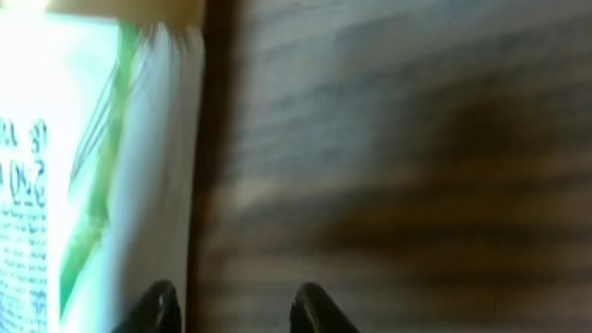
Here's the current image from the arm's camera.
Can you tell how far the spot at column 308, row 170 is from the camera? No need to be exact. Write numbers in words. Five inches
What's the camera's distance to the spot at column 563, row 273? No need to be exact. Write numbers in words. Four inches
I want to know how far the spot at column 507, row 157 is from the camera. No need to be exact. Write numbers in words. Four inches
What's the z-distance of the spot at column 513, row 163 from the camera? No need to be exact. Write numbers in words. Four inches
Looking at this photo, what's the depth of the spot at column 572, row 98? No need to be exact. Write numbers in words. Four inches
